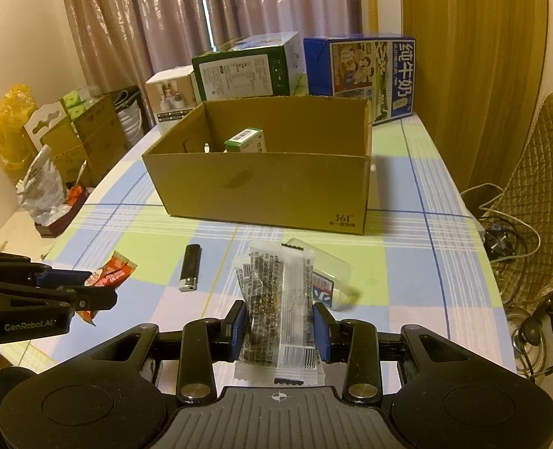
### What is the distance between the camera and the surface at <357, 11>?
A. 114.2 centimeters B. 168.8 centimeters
A. 114.2 centimeters

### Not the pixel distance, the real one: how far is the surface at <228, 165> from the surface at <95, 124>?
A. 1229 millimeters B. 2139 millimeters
A. 1229 millimeters

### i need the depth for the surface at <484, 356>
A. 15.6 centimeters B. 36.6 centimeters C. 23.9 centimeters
C. 23.9 centimeters

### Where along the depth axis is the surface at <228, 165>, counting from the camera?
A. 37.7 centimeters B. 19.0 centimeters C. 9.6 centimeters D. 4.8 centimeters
A. 37.7 centimeters

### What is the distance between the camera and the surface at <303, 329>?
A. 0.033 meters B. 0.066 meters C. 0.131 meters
C. 0.131 meters

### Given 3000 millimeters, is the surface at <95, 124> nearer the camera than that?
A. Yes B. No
A. Yes

